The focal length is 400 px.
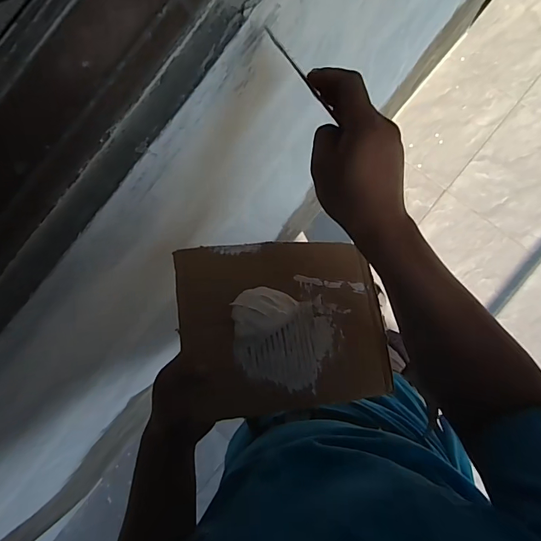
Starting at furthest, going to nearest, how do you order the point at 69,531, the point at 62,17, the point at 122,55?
the point at 69,531
the point at 122,55
the point at 62,17

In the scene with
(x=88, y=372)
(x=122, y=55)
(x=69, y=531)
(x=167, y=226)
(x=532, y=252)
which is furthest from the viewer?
(x=69, y=531)

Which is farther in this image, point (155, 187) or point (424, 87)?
point (424, 87)

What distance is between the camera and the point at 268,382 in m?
0.428

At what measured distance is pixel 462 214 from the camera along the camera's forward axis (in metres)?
1.382

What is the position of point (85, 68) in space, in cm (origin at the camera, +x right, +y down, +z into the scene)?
(-12.8, -14.0, 27.8)

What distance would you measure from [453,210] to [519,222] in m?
0.222

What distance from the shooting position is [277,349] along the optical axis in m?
0.441

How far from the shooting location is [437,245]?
136.2cm

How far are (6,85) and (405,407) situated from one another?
1.900 feet

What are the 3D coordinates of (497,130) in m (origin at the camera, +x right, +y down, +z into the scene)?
(0.783, -0.483, 1.387)

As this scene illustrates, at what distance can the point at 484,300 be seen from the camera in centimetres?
136.9

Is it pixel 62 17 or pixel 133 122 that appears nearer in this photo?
pixel 62 17

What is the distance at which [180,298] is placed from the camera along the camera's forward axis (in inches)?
17.54

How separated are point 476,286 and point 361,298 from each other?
1045mm

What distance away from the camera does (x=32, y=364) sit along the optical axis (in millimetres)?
436

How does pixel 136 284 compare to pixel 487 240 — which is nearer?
pixel 136 284

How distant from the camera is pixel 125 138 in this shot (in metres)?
0.342

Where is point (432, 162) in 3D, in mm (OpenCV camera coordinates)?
(570, -379, 1416)

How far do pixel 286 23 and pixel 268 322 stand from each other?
300mm

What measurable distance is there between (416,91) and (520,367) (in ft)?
4.236

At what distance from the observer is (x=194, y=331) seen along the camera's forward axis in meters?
0.433

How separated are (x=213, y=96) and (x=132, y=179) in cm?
10.5
